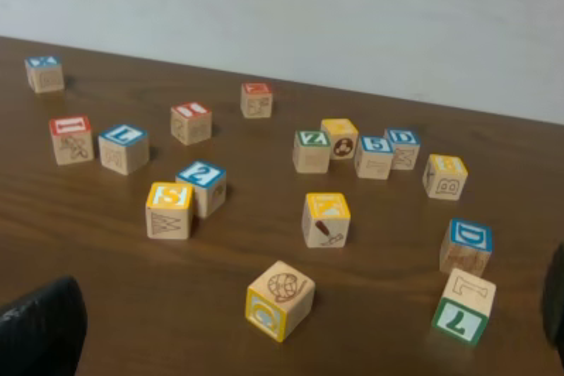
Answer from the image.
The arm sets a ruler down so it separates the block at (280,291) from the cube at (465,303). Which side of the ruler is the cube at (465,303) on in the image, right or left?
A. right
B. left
A.
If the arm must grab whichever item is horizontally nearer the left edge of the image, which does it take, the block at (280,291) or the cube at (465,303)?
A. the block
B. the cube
A.
